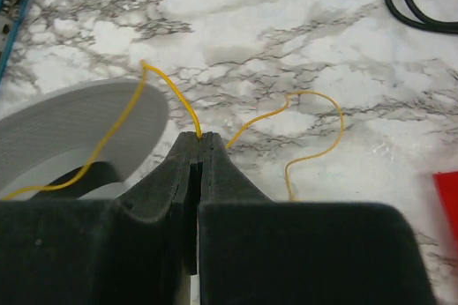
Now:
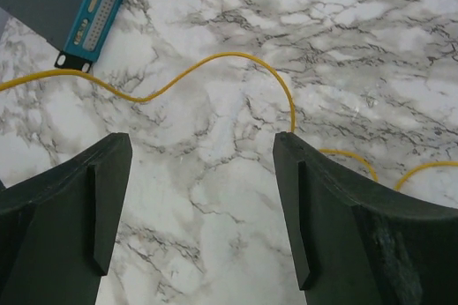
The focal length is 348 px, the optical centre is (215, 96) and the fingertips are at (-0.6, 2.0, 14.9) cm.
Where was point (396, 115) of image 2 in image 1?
[245, 135]
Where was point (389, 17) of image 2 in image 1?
[229, 75]
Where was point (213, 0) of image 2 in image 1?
[100, 70]
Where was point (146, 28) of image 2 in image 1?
[37, 97]
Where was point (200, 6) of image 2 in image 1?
[89, 75]
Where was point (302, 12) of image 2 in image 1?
[173, 75]
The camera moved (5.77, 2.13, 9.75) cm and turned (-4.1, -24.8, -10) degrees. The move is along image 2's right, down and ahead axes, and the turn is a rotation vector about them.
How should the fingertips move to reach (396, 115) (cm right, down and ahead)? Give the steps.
Same point in image 1: (245, 135)
Lens distortion: small
Corrected for the turn = (245, 135) rotated by (4.1, 24.8, 10) degrees = (406, 133)
Disparity in y = 133 - 115 = 18 px
Pixels from centre = 133 - 96 = 37 px
Depth = (focal length * move down - pixels from centre * move ahead) / disparity = (348 * 2.13 - 37 * 9.75) / 18 = (741.24 - 360.75) / 18 = 380.49 / 18 = 21.1 cm
Right of the camera = (x - centre x) * depth / focal length = (396 - 215) * 21.1 / 348 = 11.0 cm
Down from the camera = (y - centre y) * depth / focal length = (115 - 96) * 21.1 / 348 = 1.2 cm
Offset = (right, down, depth) - fingertips = (11.0, 1.2, 21.1) - (-0.6, 2.0, 14.9) = (11.6, -0.8, 6.2) cm
Between the fingers? no
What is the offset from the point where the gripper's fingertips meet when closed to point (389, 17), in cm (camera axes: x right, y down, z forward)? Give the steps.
Same point in image 1: (229, 75)
Lens distortion: small
Corrected for the turn = (229, 75) rotated by (4.1, 24.8, 10) degrees = (400, 63)
Disparity in y = 63 - 17 = 46 px
Pixels from centre = 63 - 96 = -33 px
Depth = (focal length * move down - pixels from centre * move ahead) / disparity = (348 * 2.13 - (-33) * 9.75) / 46 = (741.24 - (-321.75)) / 46 = 1062.99 / 46 = 23.1 cm
Right of the camera = (x - centre x) * depth / focal length = (389 - 215) * 23.1 / 348 = 11.6 cm
Down from the camera = (y - centre y) * depth / focal length = (17 - 96) * 23.1 / 348 = -5.2 cm
Offset = (right, down, depth) - fingertips = (11.6, -5.2, 23.1) - (-0.6, 2.0, 14.9) = (12.2, -7.2, 8.2) cm
Between the fingers? no
